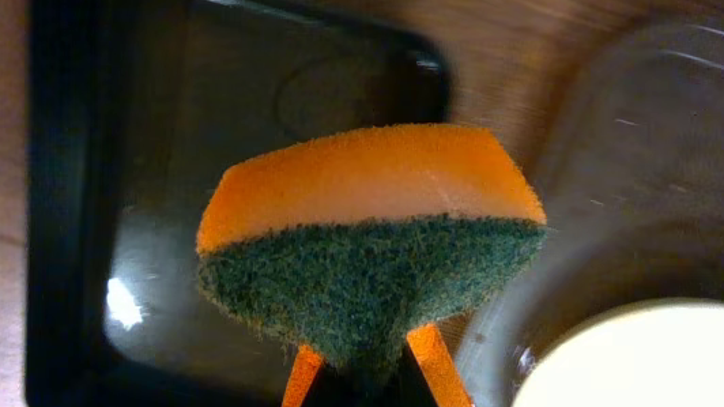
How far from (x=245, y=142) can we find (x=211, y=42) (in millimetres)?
53

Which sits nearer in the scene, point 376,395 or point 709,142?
point 376,395

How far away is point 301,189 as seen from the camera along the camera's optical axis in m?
0.065

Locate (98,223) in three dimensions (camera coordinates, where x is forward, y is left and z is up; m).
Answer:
(0.266, 0.157, -0.012)

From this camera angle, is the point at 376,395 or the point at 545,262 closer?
the point at 376,395

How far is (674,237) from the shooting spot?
0.774ft

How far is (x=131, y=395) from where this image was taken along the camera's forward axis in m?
0.301

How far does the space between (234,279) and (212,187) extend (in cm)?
19.8

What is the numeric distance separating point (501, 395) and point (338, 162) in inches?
10.44

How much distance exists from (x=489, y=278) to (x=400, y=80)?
0.170 metres

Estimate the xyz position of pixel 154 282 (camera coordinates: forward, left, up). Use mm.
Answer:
(276, 128, -49)

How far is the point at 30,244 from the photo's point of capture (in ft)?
0.748

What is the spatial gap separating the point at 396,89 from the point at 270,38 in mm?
69

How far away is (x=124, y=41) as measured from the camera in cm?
23.0

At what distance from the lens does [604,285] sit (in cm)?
24.9

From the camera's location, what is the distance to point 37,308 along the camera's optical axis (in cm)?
24.7

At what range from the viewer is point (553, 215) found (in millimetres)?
239

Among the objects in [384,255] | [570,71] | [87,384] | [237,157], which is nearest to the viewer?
[384,255]

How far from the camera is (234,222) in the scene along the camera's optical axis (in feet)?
0.211

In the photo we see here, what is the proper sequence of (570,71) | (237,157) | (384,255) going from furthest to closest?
1. (237,157)
2. (570,71)
3. (384,255)

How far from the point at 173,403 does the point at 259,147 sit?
191mm

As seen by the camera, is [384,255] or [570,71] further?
[570,71]

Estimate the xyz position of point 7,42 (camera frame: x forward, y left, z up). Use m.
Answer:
(0.239, 0.190, 0.086)
